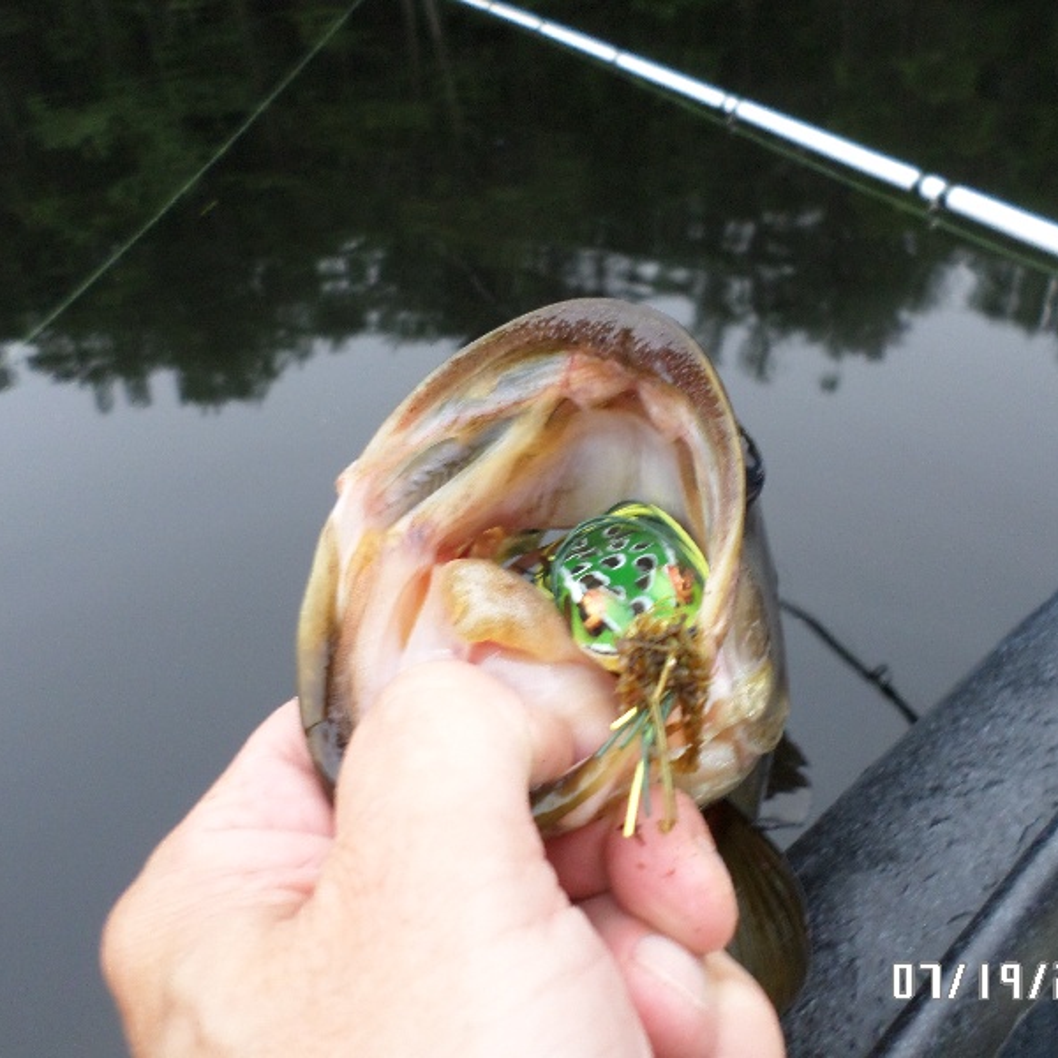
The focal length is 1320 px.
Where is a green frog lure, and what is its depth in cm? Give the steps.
Pixel: (633, 628)
Edge pixels: (609, 512), (672, 822)
Apparent size = √((672 - 609)² + (822 - 512)²) = 316 px
True size ≈ 6.5 cm
Depth = focal length · true size / apparent size = 1320 · 6.5 / 316 = 27.2 cm
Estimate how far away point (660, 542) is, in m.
0.280
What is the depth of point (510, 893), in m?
0.206
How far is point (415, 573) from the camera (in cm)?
27.7
